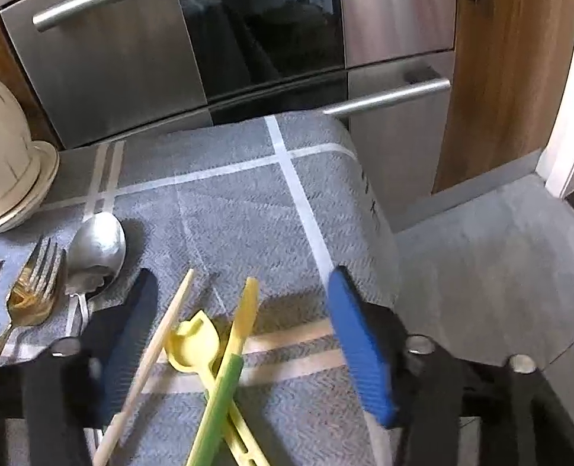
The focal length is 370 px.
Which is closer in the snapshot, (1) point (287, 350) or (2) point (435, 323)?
(1) point (287, 350)

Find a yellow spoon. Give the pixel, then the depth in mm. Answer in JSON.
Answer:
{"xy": [188, 347], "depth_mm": 148}

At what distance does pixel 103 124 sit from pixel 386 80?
0.394 metres

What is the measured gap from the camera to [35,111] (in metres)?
0.348

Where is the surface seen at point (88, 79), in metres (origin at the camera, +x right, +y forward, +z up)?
(-0.228, 0.349, 0.175)

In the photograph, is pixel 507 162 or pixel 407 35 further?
pixel 507 162

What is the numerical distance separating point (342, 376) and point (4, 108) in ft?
0.783

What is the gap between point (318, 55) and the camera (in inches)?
16.87

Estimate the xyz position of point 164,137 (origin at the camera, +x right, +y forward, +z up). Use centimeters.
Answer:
(-9.1, 25.3, 7.1)

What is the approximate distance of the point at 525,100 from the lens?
0.624m

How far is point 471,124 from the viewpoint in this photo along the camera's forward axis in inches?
24.17

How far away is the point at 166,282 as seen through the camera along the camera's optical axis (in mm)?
175

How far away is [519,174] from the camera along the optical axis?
83.0 cm

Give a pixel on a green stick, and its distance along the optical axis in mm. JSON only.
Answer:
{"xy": [211, 427], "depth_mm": 117}

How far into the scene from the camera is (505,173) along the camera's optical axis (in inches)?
31.29

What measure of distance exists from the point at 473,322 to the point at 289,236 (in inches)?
24.74

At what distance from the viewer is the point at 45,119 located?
363 mm

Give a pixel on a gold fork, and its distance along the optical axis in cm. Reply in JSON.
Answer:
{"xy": [34, 293], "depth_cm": 15.9}

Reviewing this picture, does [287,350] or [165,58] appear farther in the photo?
[165,58]

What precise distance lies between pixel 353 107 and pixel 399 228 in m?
0.409
